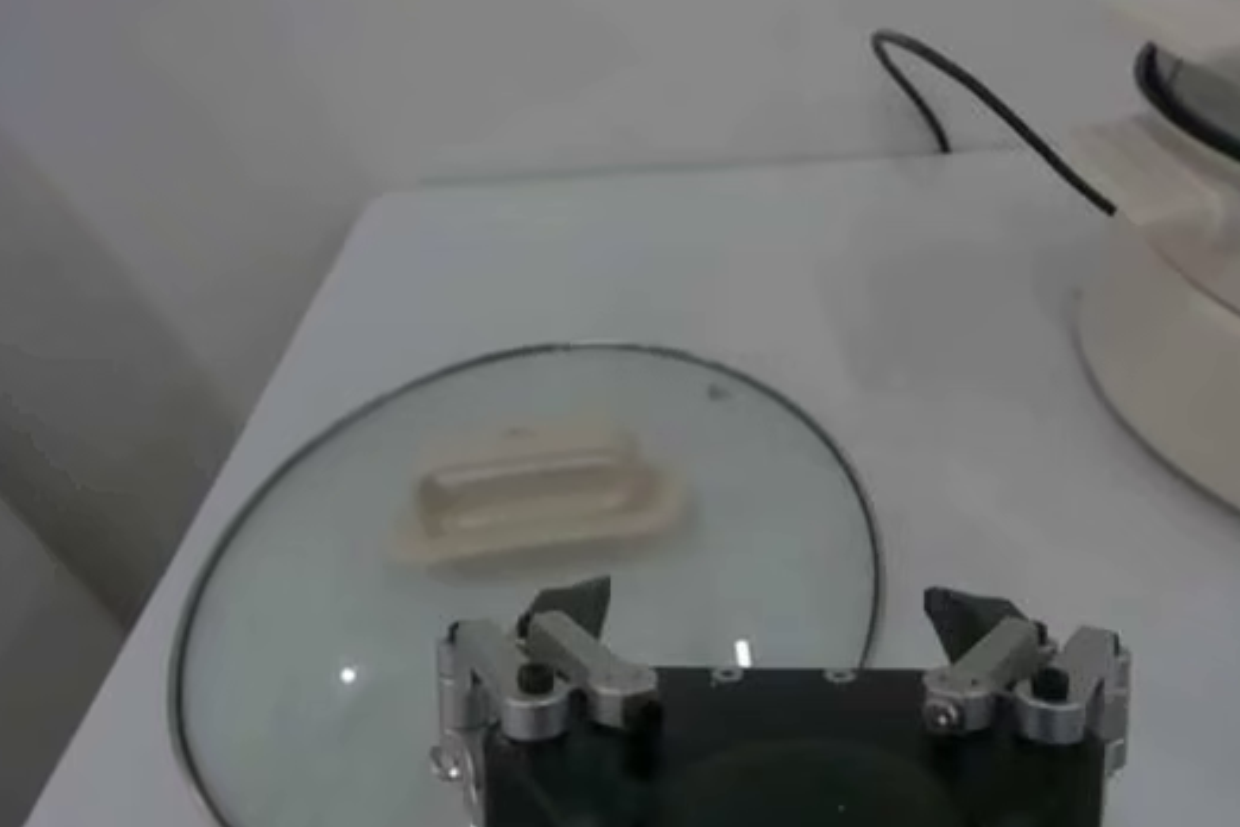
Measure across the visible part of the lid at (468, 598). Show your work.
Real span ≈ 28.7 cm
Opposite edges: (174, 730), (827, 437)
Span in pixels = √((827 - 174)² + (730 - 437)²) = 716 px
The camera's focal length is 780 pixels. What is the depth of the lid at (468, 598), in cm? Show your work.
Distance = focal length · real span / span in pixels = 780 · 28.7 / 716 = 31.3 cm
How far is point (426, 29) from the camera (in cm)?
54.1
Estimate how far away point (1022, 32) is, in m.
0.585
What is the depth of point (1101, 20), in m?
0.586
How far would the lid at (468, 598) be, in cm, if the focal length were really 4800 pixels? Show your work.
Distance = focal length · real span / span in pixels = 4800 · 28.7 / 716 = 192.4 cm
